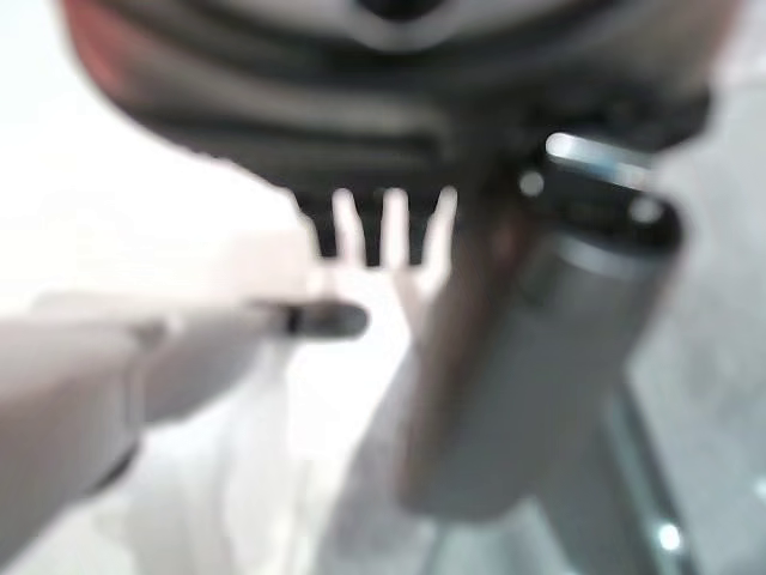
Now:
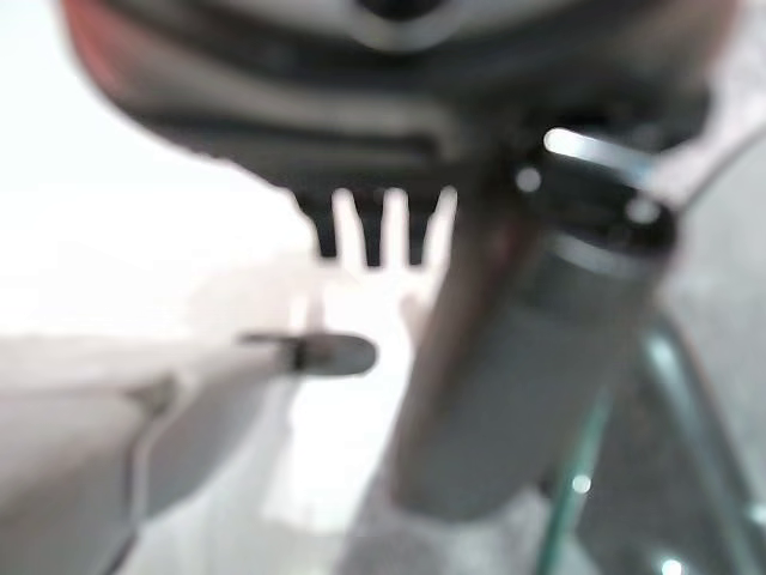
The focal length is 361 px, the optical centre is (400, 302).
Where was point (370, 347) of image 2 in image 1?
[362, 314]
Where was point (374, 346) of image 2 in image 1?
[366, 312]
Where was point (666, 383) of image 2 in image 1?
hidden
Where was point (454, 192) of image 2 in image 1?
on the gripper
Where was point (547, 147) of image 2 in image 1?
on the gripper
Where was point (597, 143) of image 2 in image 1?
on the gripper
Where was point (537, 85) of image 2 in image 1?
on the gripper
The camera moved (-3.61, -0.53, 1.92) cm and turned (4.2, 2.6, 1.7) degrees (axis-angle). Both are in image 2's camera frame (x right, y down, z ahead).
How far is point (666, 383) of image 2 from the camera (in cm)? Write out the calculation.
Match in image 1: hidden, so can't triangulate
Estimated depth ≈ 17.0 cm
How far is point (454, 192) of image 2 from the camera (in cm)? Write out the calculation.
Match in image 1: it moves with the camera, so can't triangulate
Estimated depth ≈ 6.7 cm
